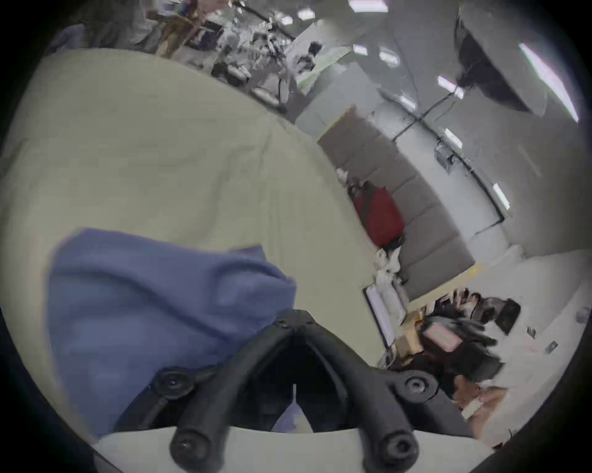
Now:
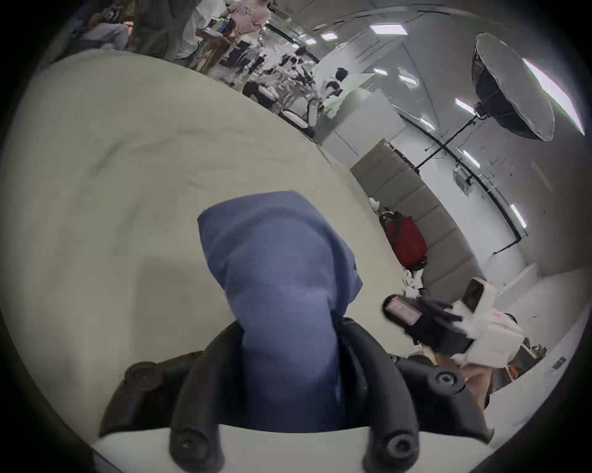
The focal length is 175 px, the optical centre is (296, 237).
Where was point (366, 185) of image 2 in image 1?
[335, 156]
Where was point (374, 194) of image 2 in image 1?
[343, 165]
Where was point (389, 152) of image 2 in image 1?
[360, 119]
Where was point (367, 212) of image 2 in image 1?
[329, 183]
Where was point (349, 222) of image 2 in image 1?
[289, 190]
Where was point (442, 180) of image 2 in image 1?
[423, 158]
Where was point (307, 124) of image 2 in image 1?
[279, 101]
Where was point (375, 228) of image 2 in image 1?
[337, 201]
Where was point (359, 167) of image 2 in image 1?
[327, 138]
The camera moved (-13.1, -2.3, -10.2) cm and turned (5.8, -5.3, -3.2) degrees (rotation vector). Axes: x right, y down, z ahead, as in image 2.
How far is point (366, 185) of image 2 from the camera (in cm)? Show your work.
Match in image 1: (335, 156)
Lens distortion: too large to triangulate
Depth by eye ~ 111.4 cm
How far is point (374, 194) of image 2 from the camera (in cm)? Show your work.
Match in image 1: (343, 165)
Lens distortion: too large to triangulate
Depth by eye ~ 105.6 cm
